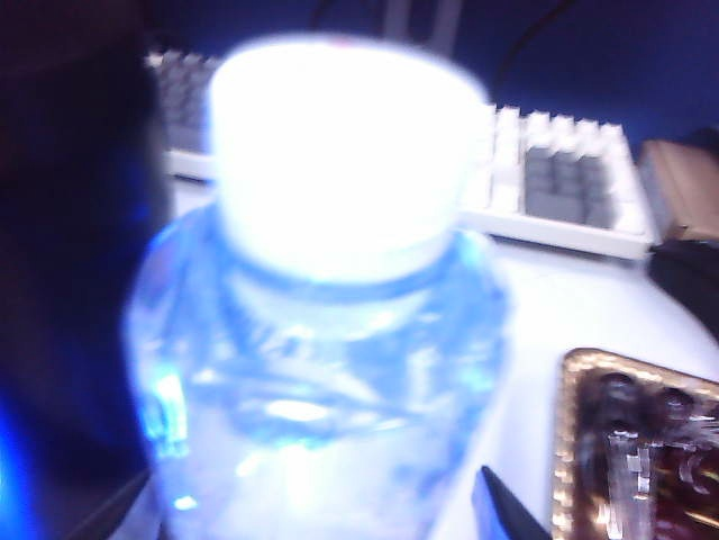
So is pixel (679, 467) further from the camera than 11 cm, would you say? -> Yes.
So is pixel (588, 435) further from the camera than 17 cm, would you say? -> Yes.
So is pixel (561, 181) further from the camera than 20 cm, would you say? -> Yes.
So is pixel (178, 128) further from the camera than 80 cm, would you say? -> No.
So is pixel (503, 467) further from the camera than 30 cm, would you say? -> No.
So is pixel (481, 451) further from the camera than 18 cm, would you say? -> Yes.
